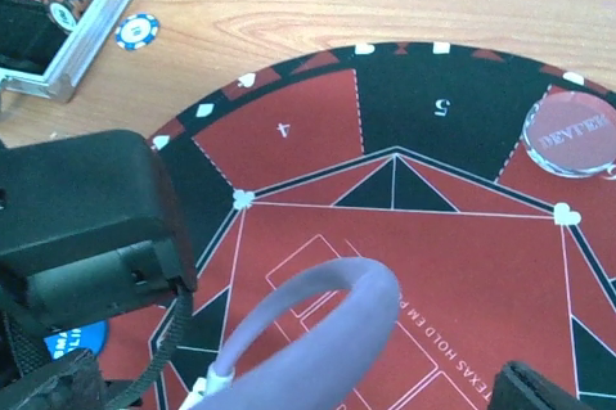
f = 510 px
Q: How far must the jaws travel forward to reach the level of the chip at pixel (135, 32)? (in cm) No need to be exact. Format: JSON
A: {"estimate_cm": 40}
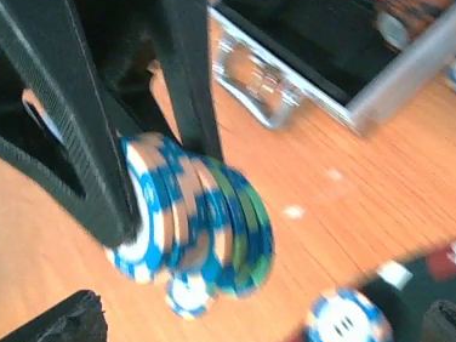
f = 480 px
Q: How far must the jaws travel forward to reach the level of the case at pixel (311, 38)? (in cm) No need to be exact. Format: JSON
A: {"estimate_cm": 32}
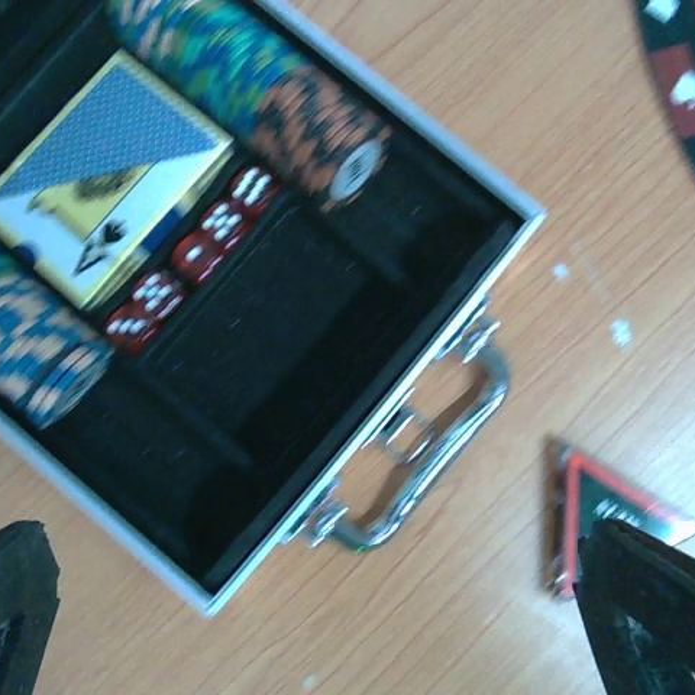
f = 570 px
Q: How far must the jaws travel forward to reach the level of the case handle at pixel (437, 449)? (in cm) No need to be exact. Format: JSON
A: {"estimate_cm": 13}
